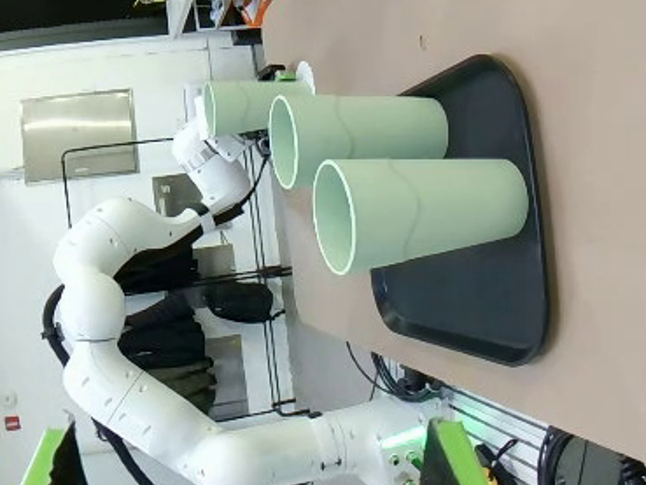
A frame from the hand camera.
Nearer to camera: the spot at [468, 307], or the spot at [4, 233]?

The spot at [468, 307]

Determine whether the spot at [221, 174] is positioned farther from the camera than the spot at [30, 147].

No

what is distance of the spot at [51, 7] to the camera
No need to be exact.

13 ft

